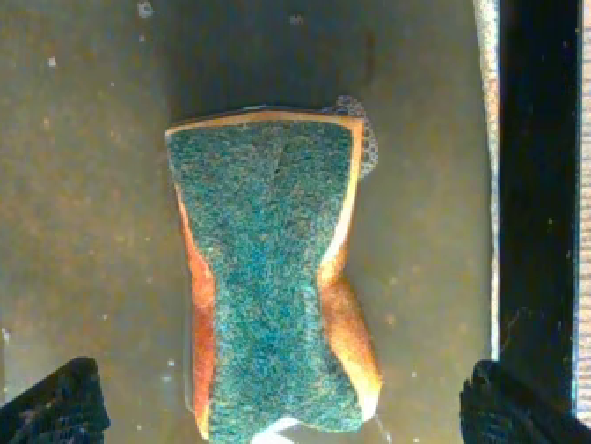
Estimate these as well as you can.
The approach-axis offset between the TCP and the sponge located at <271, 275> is 0.054 meters.
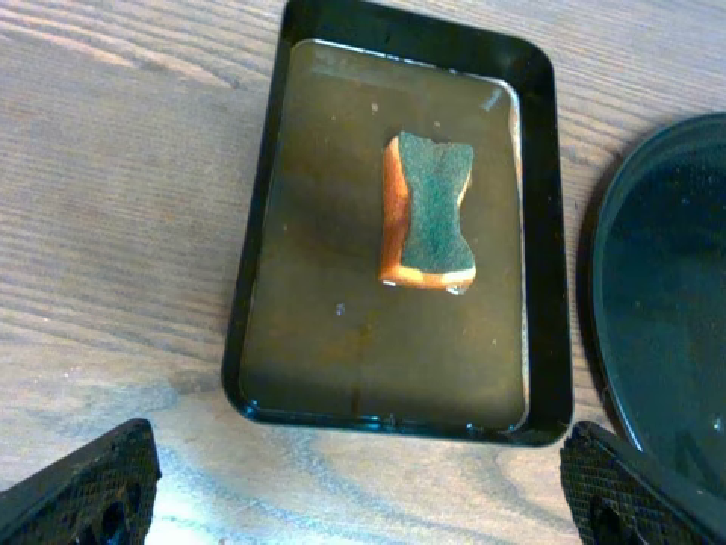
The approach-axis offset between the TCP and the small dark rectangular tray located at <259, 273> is 0.185 meters.
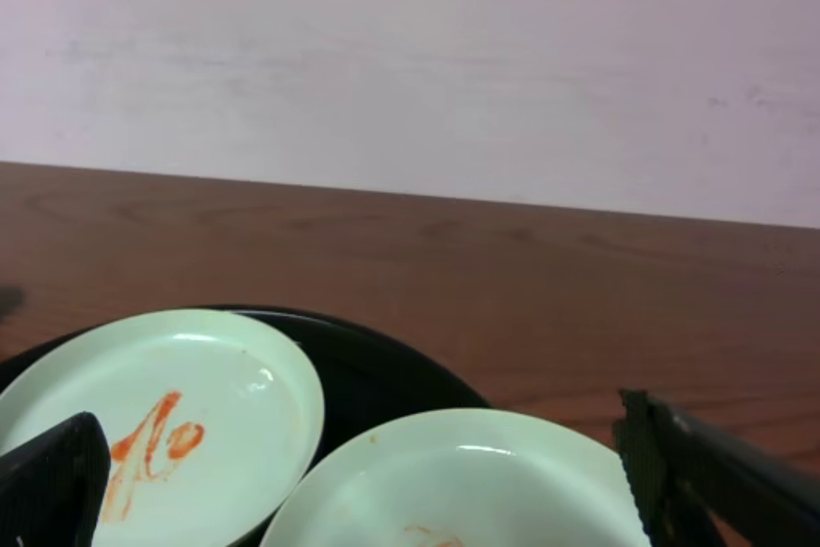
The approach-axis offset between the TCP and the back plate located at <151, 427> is 0.160 meters.
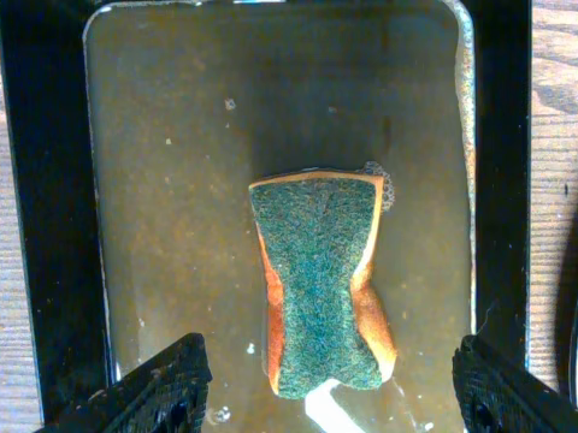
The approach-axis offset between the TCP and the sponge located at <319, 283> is 0.054 meters.
